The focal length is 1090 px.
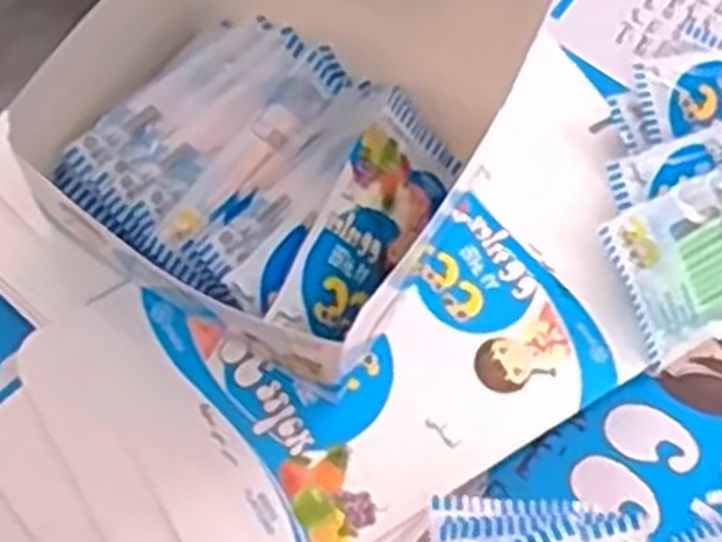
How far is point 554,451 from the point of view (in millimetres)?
456

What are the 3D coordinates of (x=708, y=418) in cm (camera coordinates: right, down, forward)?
(14.7, 6.2, 46.2)

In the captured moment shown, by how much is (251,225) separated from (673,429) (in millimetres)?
201

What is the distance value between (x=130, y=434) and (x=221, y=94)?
0.139 meters

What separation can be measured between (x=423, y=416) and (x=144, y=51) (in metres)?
0.183

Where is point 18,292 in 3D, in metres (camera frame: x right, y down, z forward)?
(-0.140, 0.009, 0.445)

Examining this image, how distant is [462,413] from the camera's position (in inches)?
17.06

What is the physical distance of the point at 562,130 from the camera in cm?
49.2

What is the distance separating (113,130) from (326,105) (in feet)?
0.274

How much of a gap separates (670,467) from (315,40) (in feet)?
0.753

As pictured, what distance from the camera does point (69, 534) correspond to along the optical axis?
0.419 metres

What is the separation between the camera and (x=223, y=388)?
1.410 feet

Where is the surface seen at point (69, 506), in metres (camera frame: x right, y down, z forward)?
(-0.112, 0.091, 0.422)

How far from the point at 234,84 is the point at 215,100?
0.034 ft

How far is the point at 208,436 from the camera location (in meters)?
0.426

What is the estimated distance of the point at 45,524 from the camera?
0.421 metres

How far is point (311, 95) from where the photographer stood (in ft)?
1.399

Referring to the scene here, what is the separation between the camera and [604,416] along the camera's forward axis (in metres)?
0.460
